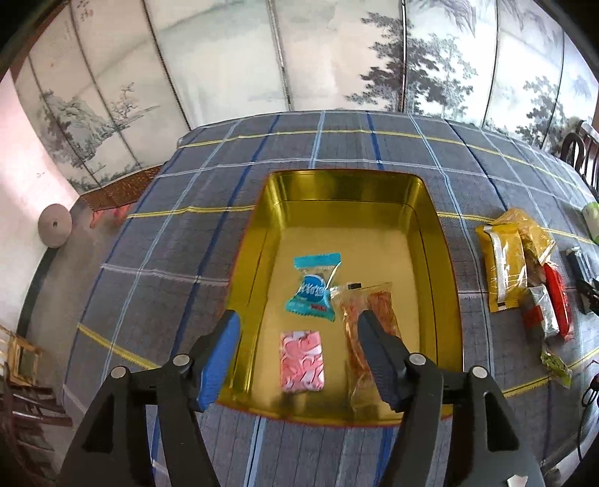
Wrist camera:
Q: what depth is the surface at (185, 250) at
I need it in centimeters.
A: 26.9 cm
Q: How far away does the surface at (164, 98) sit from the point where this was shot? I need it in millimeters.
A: 764 mm
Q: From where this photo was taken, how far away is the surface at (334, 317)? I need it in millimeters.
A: 197 mm
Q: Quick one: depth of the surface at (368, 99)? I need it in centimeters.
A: 77.7 cm
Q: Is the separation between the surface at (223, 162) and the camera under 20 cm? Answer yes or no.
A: No
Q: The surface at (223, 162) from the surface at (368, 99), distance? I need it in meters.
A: 0.761 m
